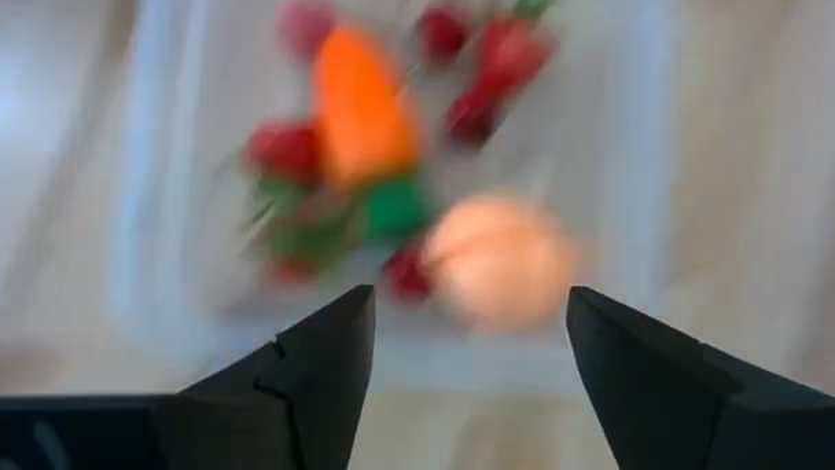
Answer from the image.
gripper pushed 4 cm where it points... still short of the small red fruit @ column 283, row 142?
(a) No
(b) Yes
b

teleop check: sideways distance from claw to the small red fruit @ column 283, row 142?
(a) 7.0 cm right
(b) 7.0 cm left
b

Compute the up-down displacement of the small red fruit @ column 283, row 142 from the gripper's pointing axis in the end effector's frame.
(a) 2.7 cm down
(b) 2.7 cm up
b

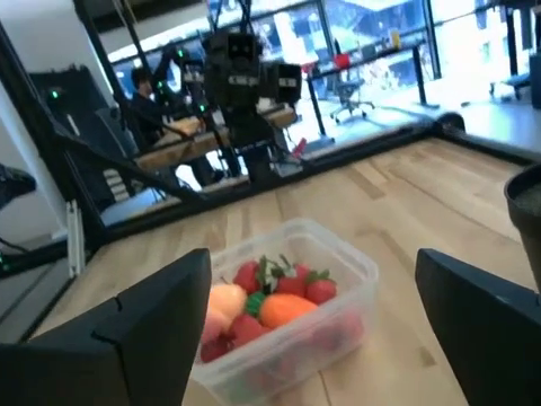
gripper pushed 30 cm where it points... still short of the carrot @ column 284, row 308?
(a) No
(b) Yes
a

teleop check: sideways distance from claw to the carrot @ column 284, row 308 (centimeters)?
1.6 cm left

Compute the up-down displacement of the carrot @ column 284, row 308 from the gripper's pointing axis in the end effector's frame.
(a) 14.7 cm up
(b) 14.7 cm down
b

